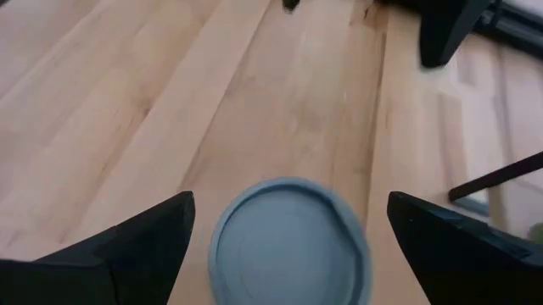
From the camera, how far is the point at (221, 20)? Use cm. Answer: 26.8
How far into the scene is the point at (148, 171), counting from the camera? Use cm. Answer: 18.8
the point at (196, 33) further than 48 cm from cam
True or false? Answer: False.
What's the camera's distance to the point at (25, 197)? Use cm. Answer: 16.5
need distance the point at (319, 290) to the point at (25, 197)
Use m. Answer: 0.180
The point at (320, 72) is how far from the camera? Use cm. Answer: 26.5
